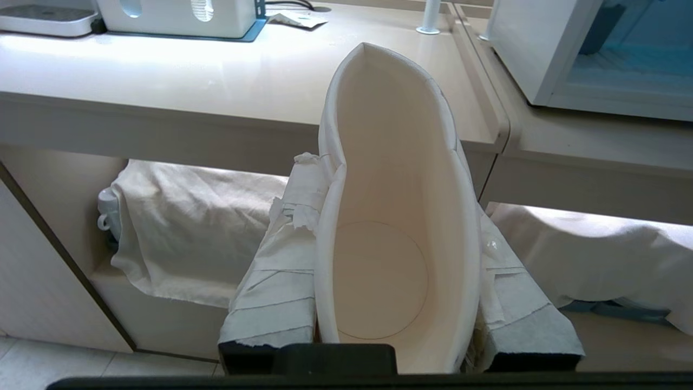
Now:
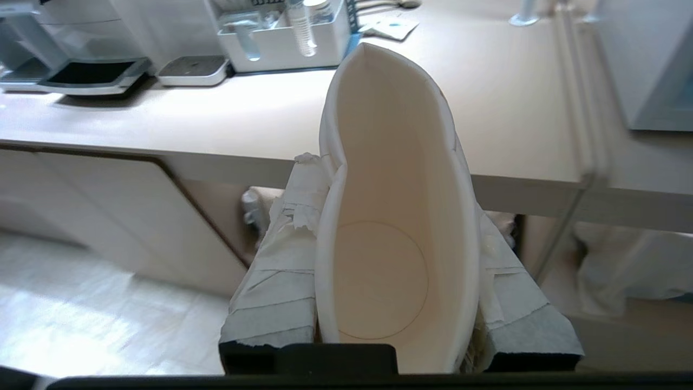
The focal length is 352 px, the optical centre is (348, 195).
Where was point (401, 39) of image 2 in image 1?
[310, 27]
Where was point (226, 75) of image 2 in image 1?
[92, 29]
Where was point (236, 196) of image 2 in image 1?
[91, 194]
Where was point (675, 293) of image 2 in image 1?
[565, 300]
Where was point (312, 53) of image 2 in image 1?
[207, 18]
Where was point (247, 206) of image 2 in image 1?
[104, 207]
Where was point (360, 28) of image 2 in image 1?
[267, 15]
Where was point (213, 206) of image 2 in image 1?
[50, 196]
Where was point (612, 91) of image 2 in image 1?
[510, 81]
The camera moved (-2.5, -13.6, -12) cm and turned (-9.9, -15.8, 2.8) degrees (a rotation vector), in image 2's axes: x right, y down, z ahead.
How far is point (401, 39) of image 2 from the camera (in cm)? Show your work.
In image 1: (310, 27)
Lens distortion: small
Corrected for the turn = (310, 27) rotated by (9.9, 15.8, -2.8) degrees = (398, -57)
Shift in y = -57 - 39 = -96 px
Pixels from centre = -57 - 195 = -252 px
Depth = (focal length * move down - pixels from centre * move ahead) / shift = (352 * (-13.6) - (-252) * (-12)) / (-96) = (-4787.2 - 3024) / (-96) = -7811.2 / (-96) = 81.4 cm
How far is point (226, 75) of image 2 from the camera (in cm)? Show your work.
In image 1: (92, 29)
Lens distortion: small
Corrected for the turn = (92, 29) rotated by (9.9, 15.8, -2.8) degrees = (195, -10)
Shift in y = -10 - 75 = -85 px
Pixels from centre = -10 - 195 = -205 px
Depth = (focal length * move down - pixels from centre * move ahead) / shift = (352 * (-13.6) - (-205) * (-12)) / (-85) = (-4787.2 - 2460) / (-85) = -7247.2 / (-85) = 85.3 cm
